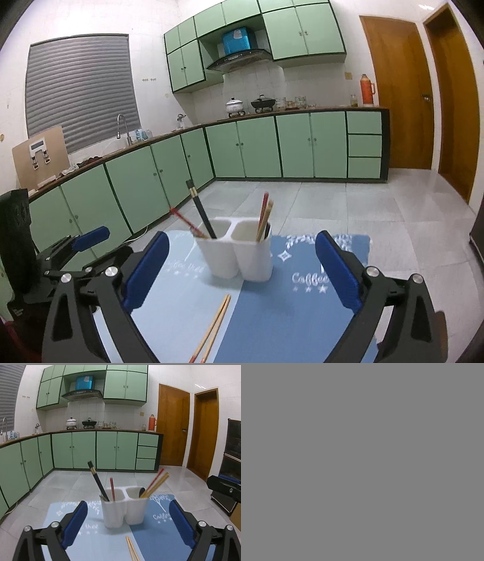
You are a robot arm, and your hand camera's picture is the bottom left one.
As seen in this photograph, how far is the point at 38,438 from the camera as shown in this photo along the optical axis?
1.412 metres

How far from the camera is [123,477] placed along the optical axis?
187.2 cm

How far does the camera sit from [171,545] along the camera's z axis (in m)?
0.250

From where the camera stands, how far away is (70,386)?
6.458 feet

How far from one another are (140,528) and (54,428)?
2.773 m

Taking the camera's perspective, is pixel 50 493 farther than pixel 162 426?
No

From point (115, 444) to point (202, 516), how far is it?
5.674ft

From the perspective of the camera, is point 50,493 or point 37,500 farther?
point 50,493

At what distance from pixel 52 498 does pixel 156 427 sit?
2.426 m

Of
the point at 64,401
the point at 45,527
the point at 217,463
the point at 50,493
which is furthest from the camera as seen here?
the point at 64,401

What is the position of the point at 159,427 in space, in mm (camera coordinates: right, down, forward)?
(896, -836, 2366)

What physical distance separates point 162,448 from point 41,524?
2.698 meters

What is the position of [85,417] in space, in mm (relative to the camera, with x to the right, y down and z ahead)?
(-778, -1024, 2240)

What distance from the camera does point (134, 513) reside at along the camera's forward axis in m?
0.325

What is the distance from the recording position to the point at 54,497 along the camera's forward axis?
3.973 ft

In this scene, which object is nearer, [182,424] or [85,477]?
[85,477]

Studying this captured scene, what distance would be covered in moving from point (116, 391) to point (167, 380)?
1434 mm

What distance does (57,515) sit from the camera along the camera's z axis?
0.350 meters

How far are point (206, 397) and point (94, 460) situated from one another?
2.946 m

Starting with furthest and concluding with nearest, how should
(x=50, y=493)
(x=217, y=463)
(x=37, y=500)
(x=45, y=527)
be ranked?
(x=217, y=463), (x=50, y=493), (x=37, y=500), (x=45, y=527)

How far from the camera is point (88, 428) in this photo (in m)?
2.065

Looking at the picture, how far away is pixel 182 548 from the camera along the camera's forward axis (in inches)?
8.93

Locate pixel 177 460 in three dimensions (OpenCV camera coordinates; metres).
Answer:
(1.489, -0.081, 2.637)
